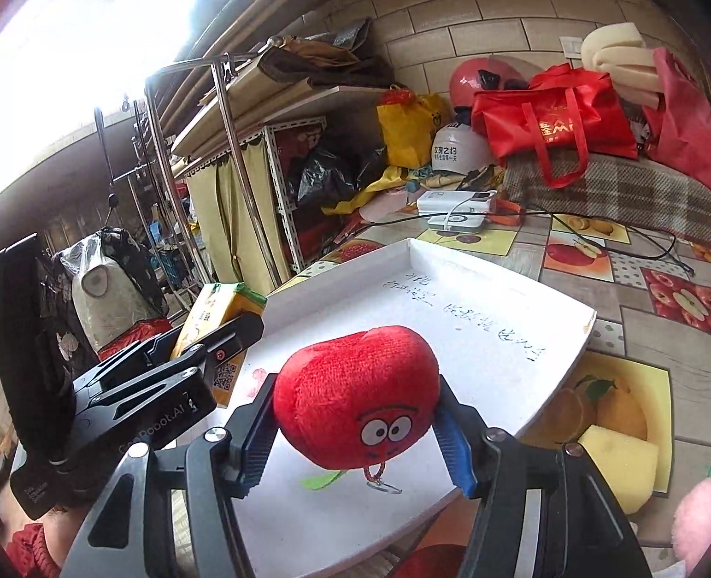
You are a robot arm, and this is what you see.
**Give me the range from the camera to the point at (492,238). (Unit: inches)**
15.8 inches

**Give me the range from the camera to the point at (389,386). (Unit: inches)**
3.1 inches

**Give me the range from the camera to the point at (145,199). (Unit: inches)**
115.6 inches

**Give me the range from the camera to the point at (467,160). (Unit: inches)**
27.4 inches

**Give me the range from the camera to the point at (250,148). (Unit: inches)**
37.4 inches

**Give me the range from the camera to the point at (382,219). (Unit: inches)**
21.9 inches

